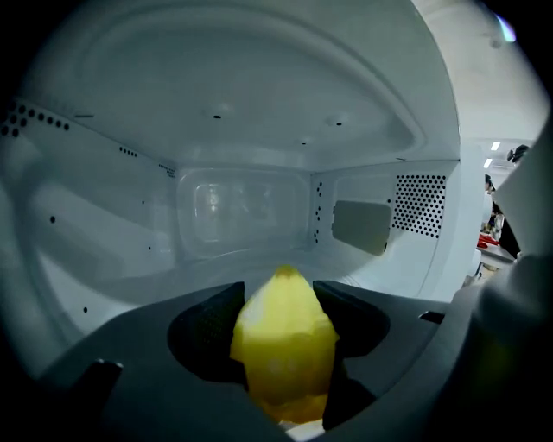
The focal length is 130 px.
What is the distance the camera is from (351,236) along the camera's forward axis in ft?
0.639

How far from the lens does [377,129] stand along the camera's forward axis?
9.6cm

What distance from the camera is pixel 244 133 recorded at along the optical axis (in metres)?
0.130

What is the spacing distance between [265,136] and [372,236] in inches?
7.56

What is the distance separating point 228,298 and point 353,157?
8.23 inches

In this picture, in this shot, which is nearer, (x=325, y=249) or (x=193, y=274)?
(x=193, y=274)

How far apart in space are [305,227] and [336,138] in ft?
0.662

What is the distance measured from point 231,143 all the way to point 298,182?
0.164m

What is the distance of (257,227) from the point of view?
0.854 feet

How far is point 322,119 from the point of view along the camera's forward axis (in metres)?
0.101

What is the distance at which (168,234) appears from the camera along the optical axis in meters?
0.174

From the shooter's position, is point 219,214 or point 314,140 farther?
point 219,214

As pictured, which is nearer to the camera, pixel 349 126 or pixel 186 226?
pixel 349 126

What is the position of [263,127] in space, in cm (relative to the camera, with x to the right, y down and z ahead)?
(-1.5, -9.7, 11.9)

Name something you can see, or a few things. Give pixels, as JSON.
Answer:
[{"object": "corn", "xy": [283, 344]}]

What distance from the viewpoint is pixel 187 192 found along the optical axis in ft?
0.657

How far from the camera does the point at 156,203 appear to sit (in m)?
0.148

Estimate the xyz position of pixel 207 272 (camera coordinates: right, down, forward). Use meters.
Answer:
(-0.111, 0.084, 0.187)
